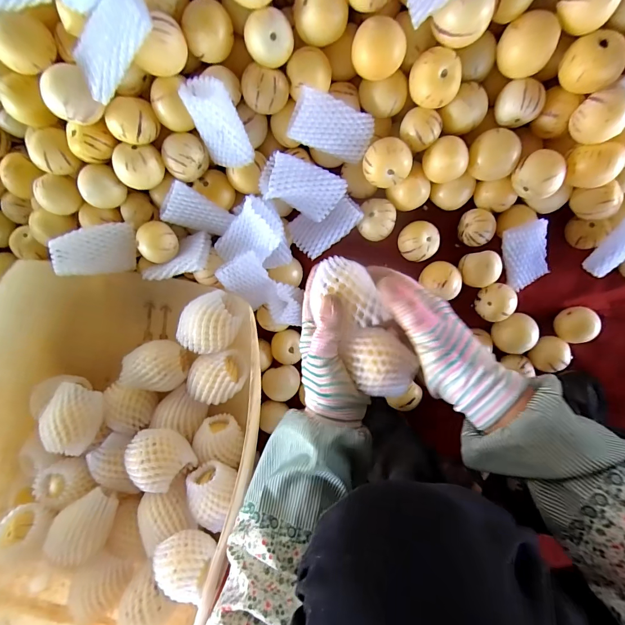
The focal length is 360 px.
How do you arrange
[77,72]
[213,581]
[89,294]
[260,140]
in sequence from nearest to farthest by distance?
[77,72]
[213,581]
[260,140]
[89,294]

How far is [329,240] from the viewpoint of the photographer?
0.435m

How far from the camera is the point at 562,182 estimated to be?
14.79 inches

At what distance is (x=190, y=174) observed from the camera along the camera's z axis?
39.9cm

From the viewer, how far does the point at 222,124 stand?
34.4 centimetres

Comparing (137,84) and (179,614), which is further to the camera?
(179,614)

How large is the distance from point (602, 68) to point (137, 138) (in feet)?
1.497

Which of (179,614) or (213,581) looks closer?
(213,581)

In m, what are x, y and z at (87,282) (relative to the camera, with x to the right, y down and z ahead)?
(-0.283, -0.038, 0.447)

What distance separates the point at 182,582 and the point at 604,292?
61.1cm

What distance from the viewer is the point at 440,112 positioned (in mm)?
382

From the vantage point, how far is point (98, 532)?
40.4 cm

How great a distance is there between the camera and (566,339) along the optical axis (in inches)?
18.40

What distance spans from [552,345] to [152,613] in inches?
22.39

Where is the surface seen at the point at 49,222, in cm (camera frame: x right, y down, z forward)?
(-31.8, -10.9, 43.0)

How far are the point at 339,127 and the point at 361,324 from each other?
21.5 cm

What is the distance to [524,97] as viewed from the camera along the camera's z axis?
0.359m

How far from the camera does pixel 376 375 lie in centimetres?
30.0

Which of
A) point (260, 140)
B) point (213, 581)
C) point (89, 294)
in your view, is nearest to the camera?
point (213, 581)

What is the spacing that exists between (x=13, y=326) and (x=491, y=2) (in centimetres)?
59.0

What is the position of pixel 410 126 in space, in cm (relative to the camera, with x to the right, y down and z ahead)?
(10.4, -19.8, 37.9)

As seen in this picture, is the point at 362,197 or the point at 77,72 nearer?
the point at 77,72

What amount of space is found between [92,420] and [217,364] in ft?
0.528
